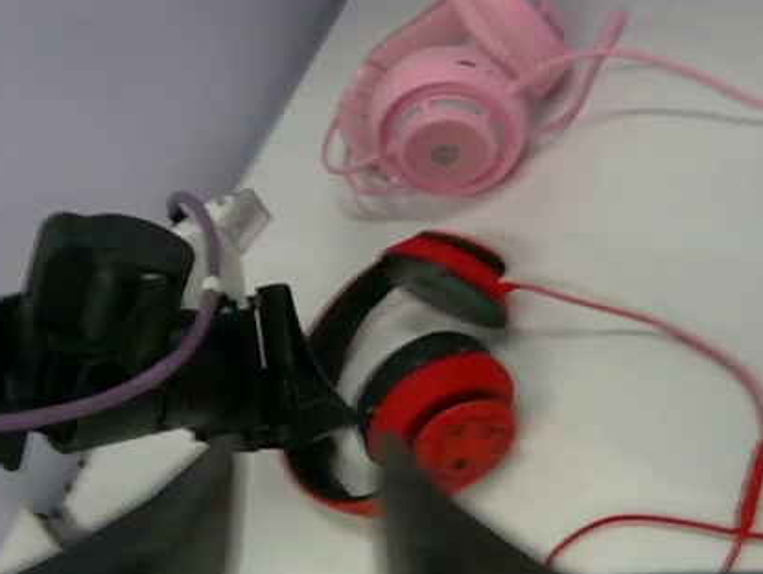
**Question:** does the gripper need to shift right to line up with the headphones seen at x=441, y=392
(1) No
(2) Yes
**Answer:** 2

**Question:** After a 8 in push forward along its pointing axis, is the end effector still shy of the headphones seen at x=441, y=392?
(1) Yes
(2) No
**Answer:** 2

